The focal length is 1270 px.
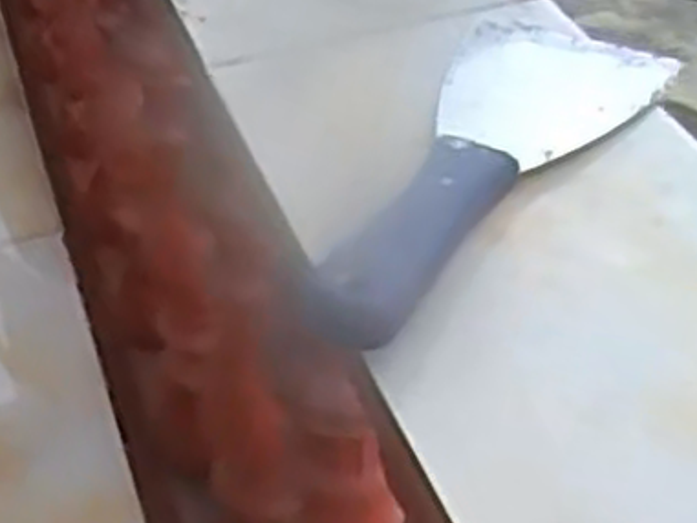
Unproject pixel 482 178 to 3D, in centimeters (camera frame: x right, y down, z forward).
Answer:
(5.0, -3.2, 47.9)

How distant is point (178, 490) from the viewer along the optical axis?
4.228ft

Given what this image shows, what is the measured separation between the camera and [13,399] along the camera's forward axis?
1523 mm

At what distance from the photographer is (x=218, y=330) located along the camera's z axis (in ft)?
4.105

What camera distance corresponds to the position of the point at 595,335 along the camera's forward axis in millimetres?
429

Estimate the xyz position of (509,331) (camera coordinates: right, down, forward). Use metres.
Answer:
(0.053, 0.023, 0.428)

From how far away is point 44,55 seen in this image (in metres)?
1.782

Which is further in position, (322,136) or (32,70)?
(32,70)

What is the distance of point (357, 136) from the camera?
536 millimetres

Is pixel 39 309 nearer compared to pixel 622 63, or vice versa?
pixel 622 63

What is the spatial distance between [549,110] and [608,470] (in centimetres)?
17.3

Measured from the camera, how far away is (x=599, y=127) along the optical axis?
518 mm

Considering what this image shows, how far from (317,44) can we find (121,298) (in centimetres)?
100.2

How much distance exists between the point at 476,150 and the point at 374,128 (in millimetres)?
65

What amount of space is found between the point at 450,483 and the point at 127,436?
3.482 ft

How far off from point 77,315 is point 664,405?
1268mm

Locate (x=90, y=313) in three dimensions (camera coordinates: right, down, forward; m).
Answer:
(-0.321, 0.064, 1.579)

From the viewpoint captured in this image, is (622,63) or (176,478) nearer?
(622,63)

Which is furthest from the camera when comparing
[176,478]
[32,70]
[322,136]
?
[32,70]

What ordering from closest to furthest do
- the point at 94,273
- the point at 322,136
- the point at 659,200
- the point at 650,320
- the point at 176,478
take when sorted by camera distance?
1. the point at 650,320
2. the point at 659,200
3. the point at 322,136
4. the point at 176,478
5. the point at 94,273

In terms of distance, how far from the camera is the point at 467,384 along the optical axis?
410 mm

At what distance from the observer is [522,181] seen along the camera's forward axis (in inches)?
19.14

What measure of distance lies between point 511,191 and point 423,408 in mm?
115
